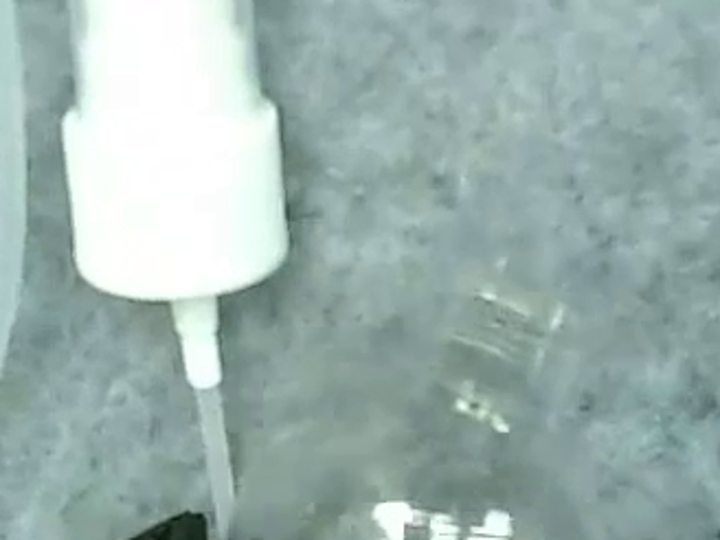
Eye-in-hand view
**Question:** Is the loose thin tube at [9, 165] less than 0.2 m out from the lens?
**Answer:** yes

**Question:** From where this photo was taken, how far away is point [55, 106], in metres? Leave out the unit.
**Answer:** 0.115

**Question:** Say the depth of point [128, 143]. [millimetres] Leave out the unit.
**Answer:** 99

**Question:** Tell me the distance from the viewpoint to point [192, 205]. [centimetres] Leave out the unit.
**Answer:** 10.0

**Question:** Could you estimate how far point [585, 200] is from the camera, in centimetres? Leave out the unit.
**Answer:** 12.1

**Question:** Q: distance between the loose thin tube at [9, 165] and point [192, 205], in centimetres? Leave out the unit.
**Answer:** 3.1

